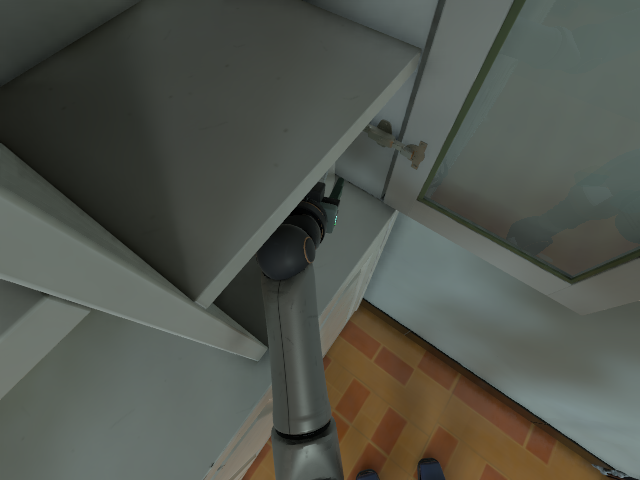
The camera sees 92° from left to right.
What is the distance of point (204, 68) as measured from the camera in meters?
0.348

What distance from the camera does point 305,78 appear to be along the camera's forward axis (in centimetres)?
33.8

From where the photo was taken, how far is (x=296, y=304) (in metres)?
0.329

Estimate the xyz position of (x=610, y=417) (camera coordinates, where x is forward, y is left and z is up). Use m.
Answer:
(0.877, -0.830, -0.507)

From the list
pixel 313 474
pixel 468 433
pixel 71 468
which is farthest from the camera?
pixel 468 433

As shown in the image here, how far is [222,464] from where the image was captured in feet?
1.849

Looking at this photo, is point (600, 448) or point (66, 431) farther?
point (600, 448)

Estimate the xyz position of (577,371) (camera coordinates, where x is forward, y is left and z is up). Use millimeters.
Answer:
(795, -667, -341)

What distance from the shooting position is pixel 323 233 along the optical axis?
0.404 meters

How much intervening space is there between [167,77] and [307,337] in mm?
327

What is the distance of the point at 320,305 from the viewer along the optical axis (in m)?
0.554

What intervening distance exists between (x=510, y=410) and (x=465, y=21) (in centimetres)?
157.9

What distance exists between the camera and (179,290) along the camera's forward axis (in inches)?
9.43

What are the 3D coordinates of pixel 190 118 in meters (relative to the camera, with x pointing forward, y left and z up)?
(0.316, 0.133, 0.125)

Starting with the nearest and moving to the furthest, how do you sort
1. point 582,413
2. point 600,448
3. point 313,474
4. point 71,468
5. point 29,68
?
1. point 313,474
2. point 29,68
3. point 71,468
4. point 582,413
5. point 600,448

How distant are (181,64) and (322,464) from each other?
1.523 feet

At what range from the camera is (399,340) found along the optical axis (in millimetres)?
1479

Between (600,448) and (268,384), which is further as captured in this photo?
(600,448)

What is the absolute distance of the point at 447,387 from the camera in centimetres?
138.9

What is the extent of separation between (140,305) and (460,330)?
108.9 cm

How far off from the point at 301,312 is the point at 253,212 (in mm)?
126

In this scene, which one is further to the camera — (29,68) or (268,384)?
(268,384)

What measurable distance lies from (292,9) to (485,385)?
1499mm
